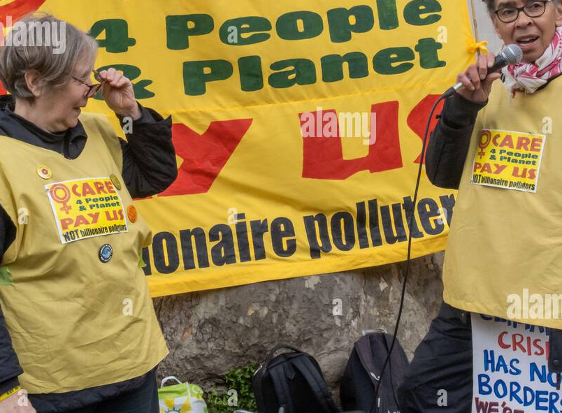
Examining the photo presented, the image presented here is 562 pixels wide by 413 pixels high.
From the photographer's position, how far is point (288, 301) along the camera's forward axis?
4.64m

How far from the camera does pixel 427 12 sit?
4.67 meters

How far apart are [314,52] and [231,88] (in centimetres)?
48

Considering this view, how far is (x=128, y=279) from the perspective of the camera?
8.87 ft

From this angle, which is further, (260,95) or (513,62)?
(260,95)

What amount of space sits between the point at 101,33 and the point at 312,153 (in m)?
1.23

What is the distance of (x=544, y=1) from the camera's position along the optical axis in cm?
279

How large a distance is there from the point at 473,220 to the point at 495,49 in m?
14.1

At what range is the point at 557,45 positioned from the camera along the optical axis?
9.08 feet

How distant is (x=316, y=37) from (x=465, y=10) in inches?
32.6

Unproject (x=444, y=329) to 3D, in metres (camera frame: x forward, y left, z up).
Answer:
(3.03, -0.56, -0.42)

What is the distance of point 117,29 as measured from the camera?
4451 mm

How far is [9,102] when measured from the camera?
9.11ft

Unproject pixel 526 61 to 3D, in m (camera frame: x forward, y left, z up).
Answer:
(2.81, -0.80, 0.47)

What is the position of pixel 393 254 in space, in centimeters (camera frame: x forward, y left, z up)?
(469, -60, -26)

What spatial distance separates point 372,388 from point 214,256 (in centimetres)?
103

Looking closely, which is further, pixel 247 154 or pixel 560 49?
pixel 247 154

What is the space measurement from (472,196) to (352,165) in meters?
1.75

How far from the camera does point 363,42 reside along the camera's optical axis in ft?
15.2

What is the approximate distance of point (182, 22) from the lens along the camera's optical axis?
4.51 metres

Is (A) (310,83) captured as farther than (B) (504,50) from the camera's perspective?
Yes
